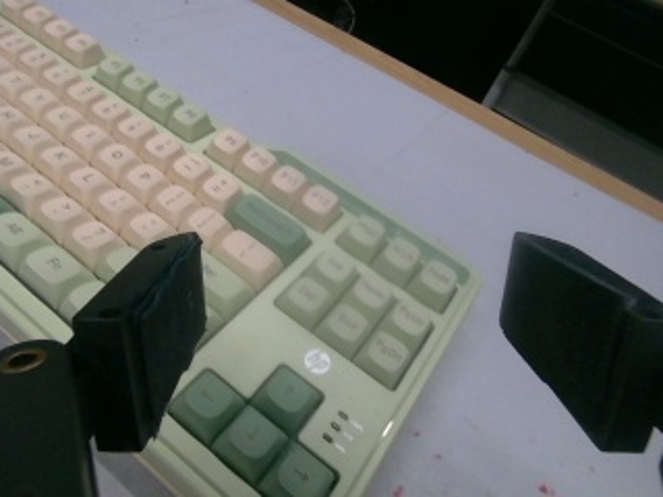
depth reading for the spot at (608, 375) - 0.07 metres
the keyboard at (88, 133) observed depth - 0.21 metres
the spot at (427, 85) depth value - 0.49 metres
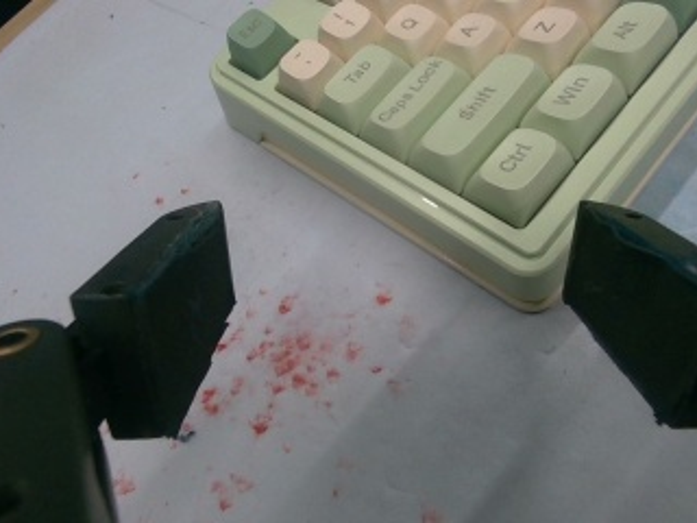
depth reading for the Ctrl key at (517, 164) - 0.11 metres
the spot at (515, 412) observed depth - 0.11 metres
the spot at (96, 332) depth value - 0.07 metres
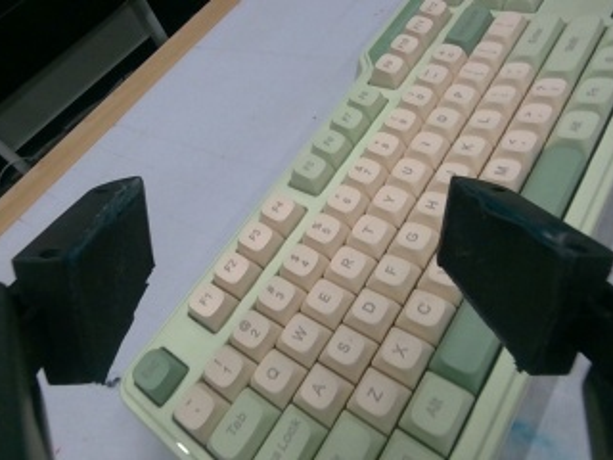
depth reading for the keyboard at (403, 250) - 0.18 metres
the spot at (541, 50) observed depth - 0.23 metres
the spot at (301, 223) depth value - 0.21 metres
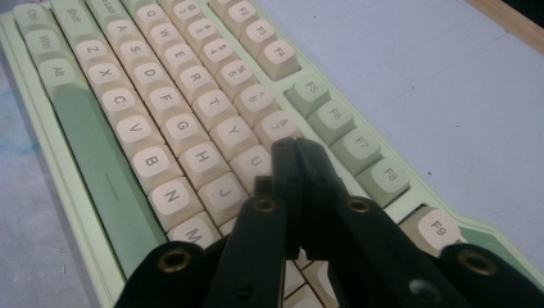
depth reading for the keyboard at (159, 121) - 0.13 metres
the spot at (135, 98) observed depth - 0.14 metres
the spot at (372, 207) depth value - 0.07 metres
